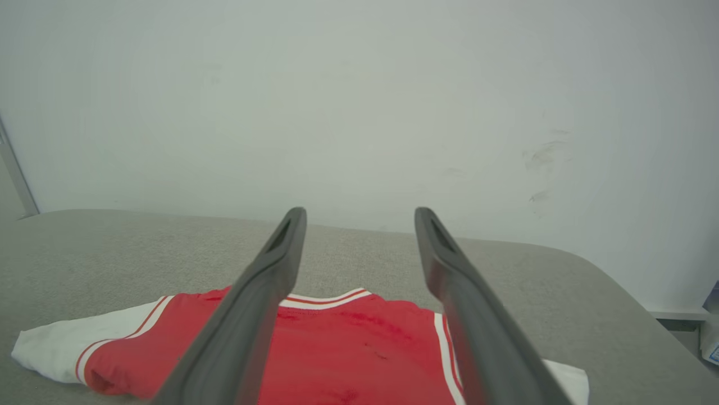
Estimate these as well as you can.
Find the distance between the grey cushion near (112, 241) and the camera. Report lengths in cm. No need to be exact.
43
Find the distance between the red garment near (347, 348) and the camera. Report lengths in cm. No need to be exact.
23
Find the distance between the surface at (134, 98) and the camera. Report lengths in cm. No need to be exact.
66
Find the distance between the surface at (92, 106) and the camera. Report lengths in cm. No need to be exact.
68
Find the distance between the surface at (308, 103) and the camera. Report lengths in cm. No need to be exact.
61
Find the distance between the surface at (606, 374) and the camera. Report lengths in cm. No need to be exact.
23
